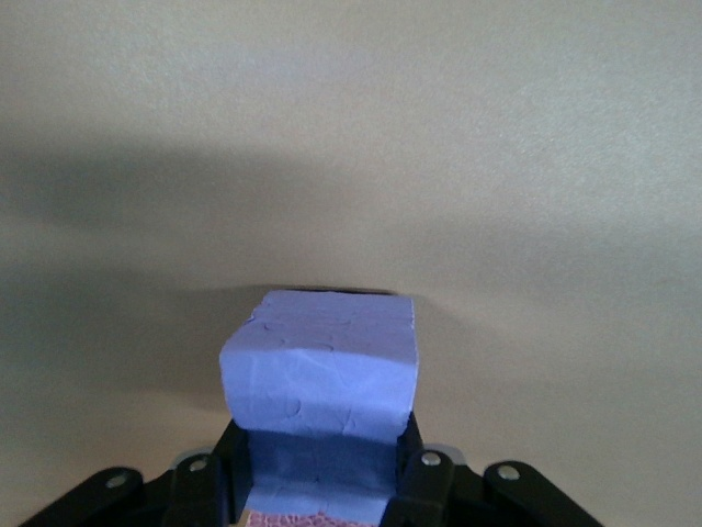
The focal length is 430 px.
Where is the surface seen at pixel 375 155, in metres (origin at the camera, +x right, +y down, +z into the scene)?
(0.009, -0.045, 0.176)

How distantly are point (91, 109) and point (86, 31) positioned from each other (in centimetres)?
3.0

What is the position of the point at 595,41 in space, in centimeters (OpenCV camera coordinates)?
(9.4, -8.7, 16.3)

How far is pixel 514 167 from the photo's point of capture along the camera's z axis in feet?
0.574

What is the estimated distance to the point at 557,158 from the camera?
0.173 meters

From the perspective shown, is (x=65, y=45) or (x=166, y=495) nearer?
(x=166, y=495)

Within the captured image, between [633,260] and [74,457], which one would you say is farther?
[74,457]

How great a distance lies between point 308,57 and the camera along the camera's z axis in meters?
0.168

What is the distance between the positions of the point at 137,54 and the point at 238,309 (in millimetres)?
113

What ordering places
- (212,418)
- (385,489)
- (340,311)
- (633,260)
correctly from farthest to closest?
(212,418) > (633,260) > (340,311) > (385,489)

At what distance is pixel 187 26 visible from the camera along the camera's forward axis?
167mm

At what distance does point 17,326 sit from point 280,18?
0.186 metres

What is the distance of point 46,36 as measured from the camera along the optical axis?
0.170m

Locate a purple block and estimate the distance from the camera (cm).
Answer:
[320, 368], 12.2 cm

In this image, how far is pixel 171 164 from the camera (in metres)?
0.180

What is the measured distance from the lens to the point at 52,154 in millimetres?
181

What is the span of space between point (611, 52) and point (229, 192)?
0.163 metres

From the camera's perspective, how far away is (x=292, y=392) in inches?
4.89
